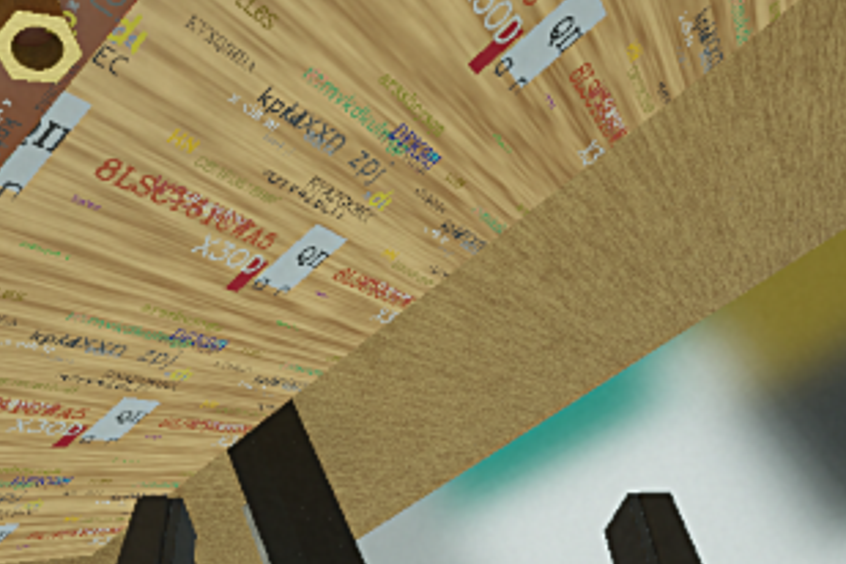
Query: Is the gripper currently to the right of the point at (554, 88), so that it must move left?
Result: No.
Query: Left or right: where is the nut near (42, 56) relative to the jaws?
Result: left
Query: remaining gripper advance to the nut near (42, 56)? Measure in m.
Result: 0.125
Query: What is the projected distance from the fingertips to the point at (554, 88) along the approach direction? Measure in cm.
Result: 32.7
